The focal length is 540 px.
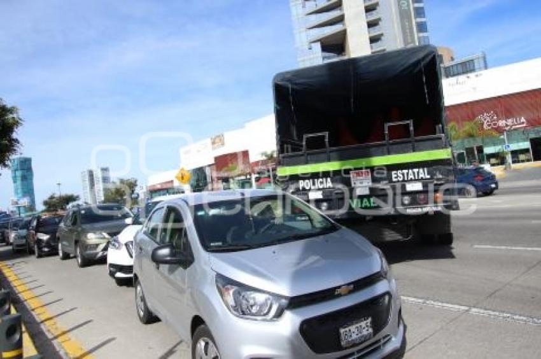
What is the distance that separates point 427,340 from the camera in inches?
207

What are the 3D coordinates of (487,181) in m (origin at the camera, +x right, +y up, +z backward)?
(10.14, -0.07, -25.08)

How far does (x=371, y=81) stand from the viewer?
34.8 ft

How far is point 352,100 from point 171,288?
276 inches

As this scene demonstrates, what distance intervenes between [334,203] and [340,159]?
31.0 inches

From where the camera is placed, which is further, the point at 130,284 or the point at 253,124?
the point at 253,124

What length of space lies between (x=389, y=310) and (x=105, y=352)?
3662mm

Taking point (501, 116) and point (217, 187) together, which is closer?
point (501, 116)

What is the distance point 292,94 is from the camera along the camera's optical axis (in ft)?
36.4

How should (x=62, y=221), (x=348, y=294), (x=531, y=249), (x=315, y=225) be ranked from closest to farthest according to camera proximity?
(x=348, y=294)
(x=315, y=225)
(x=531, y=249)
(x=62, y=221)

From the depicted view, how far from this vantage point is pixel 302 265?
4.30 meters

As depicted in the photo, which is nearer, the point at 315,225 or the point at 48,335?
the point at 315,225

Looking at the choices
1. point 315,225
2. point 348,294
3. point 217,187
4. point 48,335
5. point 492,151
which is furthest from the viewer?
point 217,187

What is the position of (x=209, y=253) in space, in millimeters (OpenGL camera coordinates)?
(-536, -648, -4695)

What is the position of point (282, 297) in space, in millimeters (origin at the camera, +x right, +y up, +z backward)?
(91, -867, -3949)

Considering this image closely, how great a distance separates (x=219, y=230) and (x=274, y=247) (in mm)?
665

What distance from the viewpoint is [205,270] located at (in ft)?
14.8

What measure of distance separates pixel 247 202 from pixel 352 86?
5.68 m

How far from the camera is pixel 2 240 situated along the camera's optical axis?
3938 cm

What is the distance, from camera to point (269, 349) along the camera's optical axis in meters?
3.87

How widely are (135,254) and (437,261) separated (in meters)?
5.02

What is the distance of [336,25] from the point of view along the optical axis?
259 ft

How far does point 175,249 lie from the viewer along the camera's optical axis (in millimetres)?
5148
